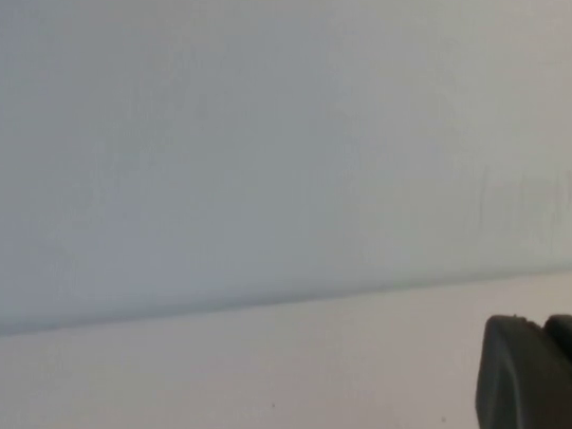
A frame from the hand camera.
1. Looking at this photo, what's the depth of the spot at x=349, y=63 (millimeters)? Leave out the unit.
720
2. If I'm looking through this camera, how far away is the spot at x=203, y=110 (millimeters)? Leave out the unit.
730
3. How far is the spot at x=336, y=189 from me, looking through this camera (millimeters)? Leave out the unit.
791
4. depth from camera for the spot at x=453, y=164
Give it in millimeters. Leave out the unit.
785
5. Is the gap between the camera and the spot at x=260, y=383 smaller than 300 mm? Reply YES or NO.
NO.
